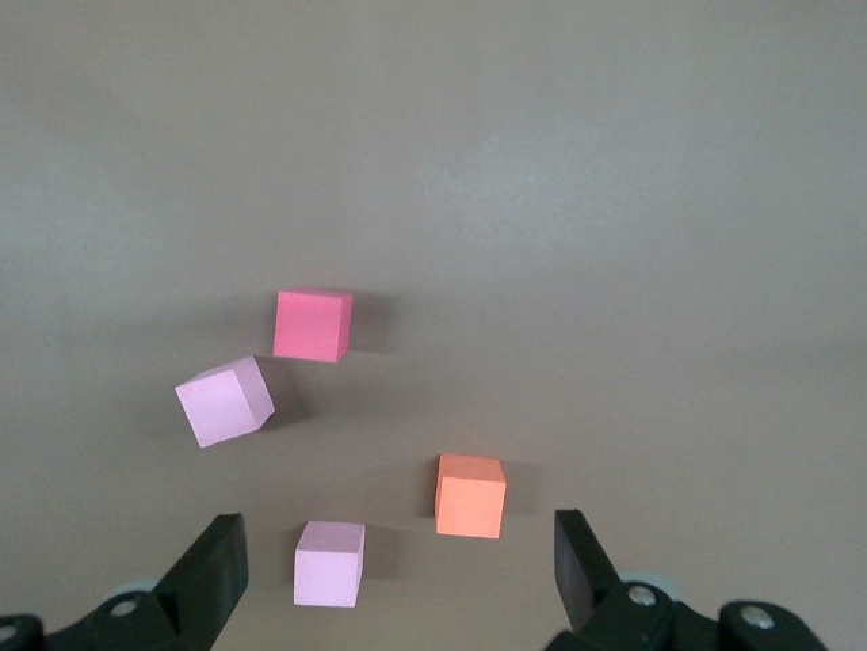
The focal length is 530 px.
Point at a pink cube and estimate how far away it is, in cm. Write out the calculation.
Pixel: (226, 403)
Endpoints: (188, 418), (266, 386)
Apparent span = sqrt((266 - 188)^2 + (418 - 386)^2) = 84 px
True span: about 7.9 cm
Depth = focal length * true span / apparent span = 530 * 7.9 / 84 = 49.8 cm
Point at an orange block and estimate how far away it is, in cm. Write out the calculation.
Pixel: (470, 482)
Endpoints: (466, 536), (474, 458)
Apparent span = sqrt((474 - 466)^2 + (536 - 458)^2) = 78 px
True span: about 7.7 cm
Depth = focal length * true span / apparent span = 530 * 7.7 / 78 = 52.3 cm
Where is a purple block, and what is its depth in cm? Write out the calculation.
Pixel: (329, 552)
Endpoints: (296, 562), (362, 565)
Apparent span = sqrt((362 - 296)^2 + (565 - 562)^2) = 66 px
True span: about 6.5 cm
Depth = focal length * true span / apparent span = 530 * 6.5 / 66 = 52.2 cm
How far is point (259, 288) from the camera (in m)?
0.533
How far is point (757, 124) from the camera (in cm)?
50.6
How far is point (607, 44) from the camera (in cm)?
49.5
